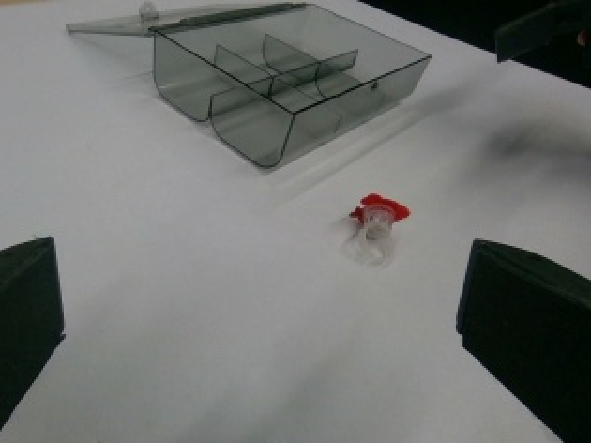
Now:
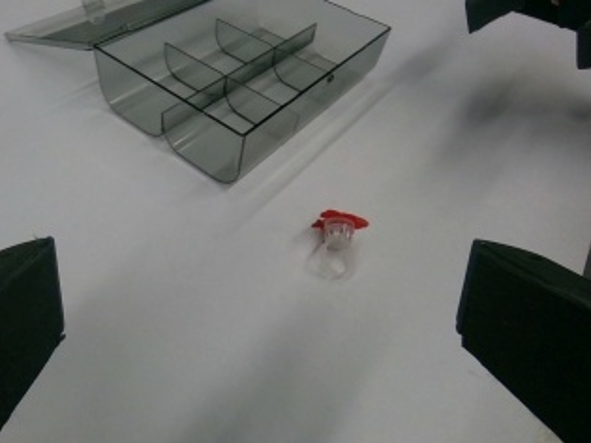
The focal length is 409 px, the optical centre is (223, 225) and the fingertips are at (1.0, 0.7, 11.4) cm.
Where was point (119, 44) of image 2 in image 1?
[177, 35]
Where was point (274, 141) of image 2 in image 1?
[315, 140]
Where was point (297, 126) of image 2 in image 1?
[337, 131]
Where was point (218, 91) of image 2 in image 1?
[264, 90]
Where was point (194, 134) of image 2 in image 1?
[239, 123]
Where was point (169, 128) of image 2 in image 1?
[216, 114]
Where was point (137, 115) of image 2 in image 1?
[185, 102]
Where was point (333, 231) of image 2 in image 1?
[373, 217]
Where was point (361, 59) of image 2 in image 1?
[402, 78]
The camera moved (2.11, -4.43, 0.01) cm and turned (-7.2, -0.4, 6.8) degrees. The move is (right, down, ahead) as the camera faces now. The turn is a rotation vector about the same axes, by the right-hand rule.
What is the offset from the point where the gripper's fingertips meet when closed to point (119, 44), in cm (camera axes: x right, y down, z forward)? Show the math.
Same point in image 1: (177, 35)
Lens distortion: small
Corrected for the turn = (177, 35) rotated by (7.2, 0.4, -6.8) degrees = (150, -24)
Disparity in y = -24 - 44 = -68 px
Pixels from centre = -24 - 225 = -249 px
Depth = (focal length × move down - pixels from centre × move ahead) / disparity = (409 × (-4.43) - (-249) × 0.01) / (-68) = (-1811.87 - (-2.49)) / (-68) = -1809.38 / (-68) = 26.6 cm
Right of the camera = (x - centre x) × depth / focal length = (119 - 223) × 26.6 / 409 = -6.8 cm
Down from the camera = (y - centre y) × depth / focal length = (44 - 225) × 26.6 / 409 = -11.8 cm
Offset = (right, down, depth) - fingertips = (-6.8, -11.8, 26.6) - (1.0, 0.7, 11.4) = (-7.8, -12.5, 15.2) cm
Would the fingertips close on that exact spot? no
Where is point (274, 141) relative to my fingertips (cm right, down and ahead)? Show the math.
Same point in image 1: (315, 140)
Lens distortion: small
Corrected for the turn = (315, 140) rotated by (7.2, 0.4, -6.8) degrees = (307, 74)
Disparity in y = 74 - 141 = -67 px
Pixels from centre = 74 - 225 = -151 px
Depth = (focal length × move down - pixels from centre × move ahead) / disparity = (409 × (-4.43) - (-151) × 0.01) / (-67) = (-1811.87 - (-1.51)) / (-67) = -1810.36 / (-67) = 27.0 cm
Right of the camera = (x - centre x) × depth / focal length = (274 - 223) × 27.0 / 409 = 3.4 cm
Down from the camera = (y - centre y) × depth / focal length = (141 - 225) × 27.0 / 409 = -5.5 cm
Offset = (right, down, depth) - fingertips = (3.4, -5.5, 27.0) - (1.0, 0.7, 11.4) = (2.4, -6.2, 15.6) cm
Would the fingertips close on that exact spot? no
